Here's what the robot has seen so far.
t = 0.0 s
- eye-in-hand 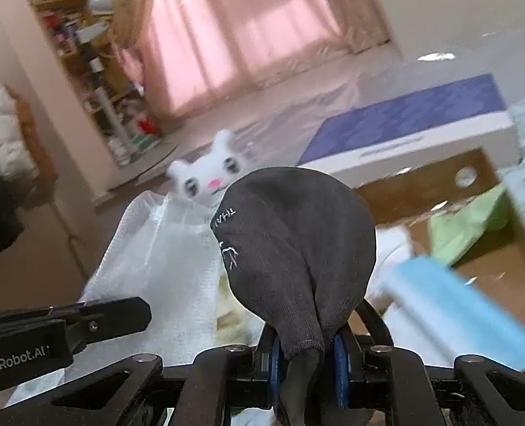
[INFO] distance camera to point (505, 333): 26 cm
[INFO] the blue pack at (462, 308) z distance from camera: 31 cm
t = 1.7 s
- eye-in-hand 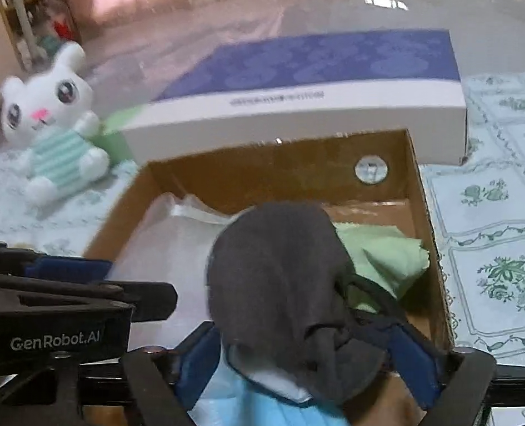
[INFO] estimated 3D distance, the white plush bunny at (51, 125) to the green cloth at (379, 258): 40 cm
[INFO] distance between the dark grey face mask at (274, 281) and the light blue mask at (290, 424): 7 cm
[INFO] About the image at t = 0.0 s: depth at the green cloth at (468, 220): 38 cm
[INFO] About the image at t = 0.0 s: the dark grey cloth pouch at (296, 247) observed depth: 13 cm
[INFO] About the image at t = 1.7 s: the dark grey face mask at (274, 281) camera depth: 20 cm
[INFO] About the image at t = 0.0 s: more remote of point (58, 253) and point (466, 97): point (58, 253)
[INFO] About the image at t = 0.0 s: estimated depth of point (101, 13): 164 cm
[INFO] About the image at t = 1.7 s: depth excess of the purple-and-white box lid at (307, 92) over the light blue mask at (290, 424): 22 cm
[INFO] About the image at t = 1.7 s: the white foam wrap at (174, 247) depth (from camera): 26 cm
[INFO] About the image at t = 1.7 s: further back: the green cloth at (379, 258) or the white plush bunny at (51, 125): the white plush bunny
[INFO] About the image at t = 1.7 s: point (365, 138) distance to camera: 30 cm
